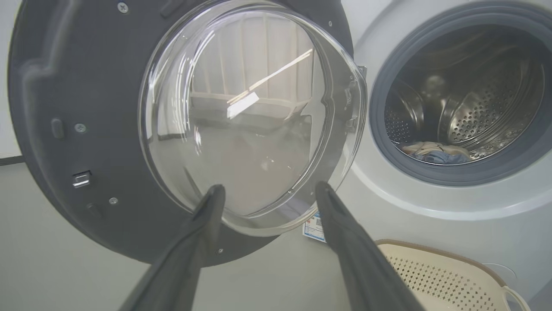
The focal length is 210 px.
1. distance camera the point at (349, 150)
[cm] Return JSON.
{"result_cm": 32.6}
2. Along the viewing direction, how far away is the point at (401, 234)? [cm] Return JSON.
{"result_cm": 50.3}
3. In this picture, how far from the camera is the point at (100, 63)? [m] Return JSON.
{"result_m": 0.151}
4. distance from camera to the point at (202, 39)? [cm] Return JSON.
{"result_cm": 18.5}
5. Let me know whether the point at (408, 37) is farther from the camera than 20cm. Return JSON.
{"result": true}
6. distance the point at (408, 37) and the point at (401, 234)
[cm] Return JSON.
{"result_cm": 43.8}
